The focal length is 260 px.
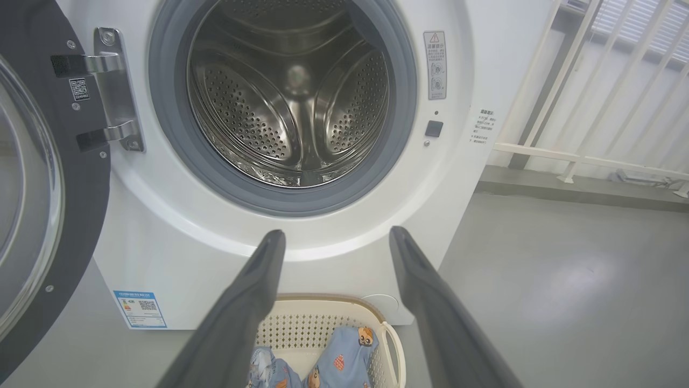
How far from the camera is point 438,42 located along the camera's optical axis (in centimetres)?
32.9

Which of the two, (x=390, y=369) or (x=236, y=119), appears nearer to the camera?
(x=390, y=369)

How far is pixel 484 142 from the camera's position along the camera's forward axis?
39.1 cm

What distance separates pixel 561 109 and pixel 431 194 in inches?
58.71

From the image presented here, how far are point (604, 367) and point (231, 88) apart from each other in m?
1.145

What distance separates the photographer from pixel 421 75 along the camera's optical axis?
13.69 inches

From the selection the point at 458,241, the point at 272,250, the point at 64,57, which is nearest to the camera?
the point at 272,250

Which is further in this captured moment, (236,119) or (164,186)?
(236,119)

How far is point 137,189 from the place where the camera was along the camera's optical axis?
359 millimetres

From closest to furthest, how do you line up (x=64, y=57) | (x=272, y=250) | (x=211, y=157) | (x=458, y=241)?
(x=272, y=250)
(x=64, y=57)
(x=211, y=157)
(x=458, y=241)

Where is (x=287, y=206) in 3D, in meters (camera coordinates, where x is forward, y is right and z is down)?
(0.424, -0.095, -0.002)

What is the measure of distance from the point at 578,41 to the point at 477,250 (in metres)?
1.147

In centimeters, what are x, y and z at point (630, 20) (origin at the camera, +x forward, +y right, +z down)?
(115.9, 134.4, -89.4)

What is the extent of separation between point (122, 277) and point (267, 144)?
0.428 metres

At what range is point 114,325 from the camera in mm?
529

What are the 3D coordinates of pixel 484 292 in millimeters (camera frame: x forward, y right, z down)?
(783, 406, 250)

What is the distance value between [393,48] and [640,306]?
1.178 meters

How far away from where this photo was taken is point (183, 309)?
489 millimetres

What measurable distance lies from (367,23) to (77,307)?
78.3 cm

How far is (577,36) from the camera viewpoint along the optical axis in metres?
1.188

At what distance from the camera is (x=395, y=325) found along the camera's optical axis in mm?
614

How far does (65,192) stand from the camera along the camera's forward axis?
250mm

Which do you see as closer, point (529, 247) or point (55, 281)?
point (55, 281)
